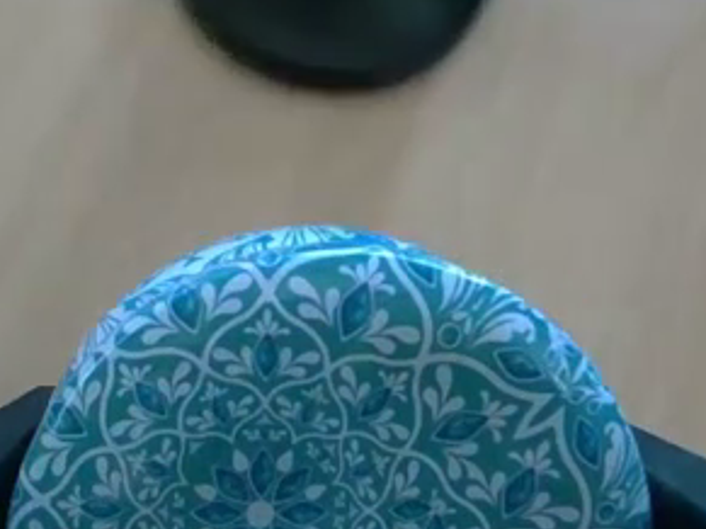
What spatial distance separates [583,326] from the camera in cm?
15.7

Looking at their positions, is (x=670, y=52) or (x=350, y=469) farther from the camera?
(x=670, y=52)

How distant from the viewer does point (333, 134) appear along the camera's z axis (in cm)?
15.4

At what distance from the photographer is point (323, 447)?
0.071m

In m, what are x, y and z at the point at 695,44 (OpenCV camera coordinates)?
(0.069, -0.045, 0.176)

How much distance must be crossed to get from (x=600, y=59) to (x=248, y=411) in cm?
12.9

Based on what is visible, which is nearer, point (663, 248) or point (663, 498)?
point (663, 498)

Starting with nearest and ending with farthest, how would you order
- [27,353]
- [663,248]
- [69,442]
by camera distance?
[69,442] → [27,353] → [663,248]

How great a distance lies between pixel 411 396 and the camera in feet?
0.236

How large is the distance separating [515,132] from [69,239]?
89 mm

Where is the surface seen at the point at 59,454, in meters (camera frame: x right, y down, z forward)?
(-0.027, 0.018, 0.070)

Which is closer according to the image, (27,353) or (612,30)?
(27,353)

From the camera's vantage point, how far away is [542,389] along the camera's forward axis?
0.074 metres

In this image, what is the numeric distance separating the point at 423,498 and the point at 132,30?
0.374 ft

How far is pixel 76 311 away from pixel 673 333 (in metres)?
0.112

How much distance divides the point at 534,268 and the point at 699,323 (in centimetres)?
3.4

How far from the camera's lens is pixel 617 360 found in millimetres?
157

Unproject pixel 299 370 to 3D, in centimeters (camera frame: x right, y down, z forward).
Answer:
(-0.5, 0.9, 7.0)

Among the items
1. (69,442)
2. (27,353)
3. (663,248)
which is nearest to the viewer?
(69,442)

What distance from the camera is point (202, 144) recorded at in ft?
0.487

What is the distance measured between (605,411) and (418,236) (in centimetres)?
7.9

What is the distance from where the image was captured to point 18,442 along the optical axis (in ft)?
0.258

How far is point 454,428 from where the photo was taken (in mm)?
73
